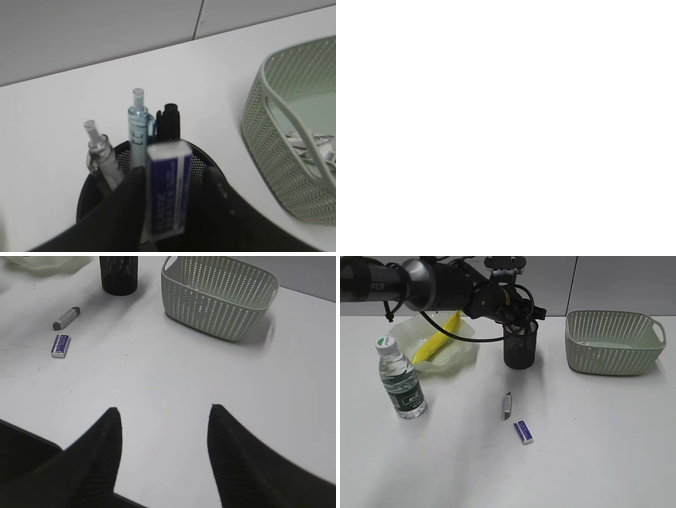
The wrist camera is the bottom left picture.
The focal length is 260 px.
Operator: Depth estimate for the stick near (66, 318), please.
Robot: approximately 18.6 inches
Operator: Is the robot's tool lined up with the basket near (217, 298), allowing 2 inches of error? Write 1 for yes and 0 for no.
Robot: 0
Operator: How big is the sideways gap from the hand to the stick near (66, 318), and which way?
Robot: 6.9 inches to the left
Operator: How far are the pincers' tips from the eraser near (60, 345)?
Robot: approximately 14.5 inches
Operator: How far does the hand need to go straight ahead to be even with the basket near (217, 298)?
Robot: approximately 13.3 inches
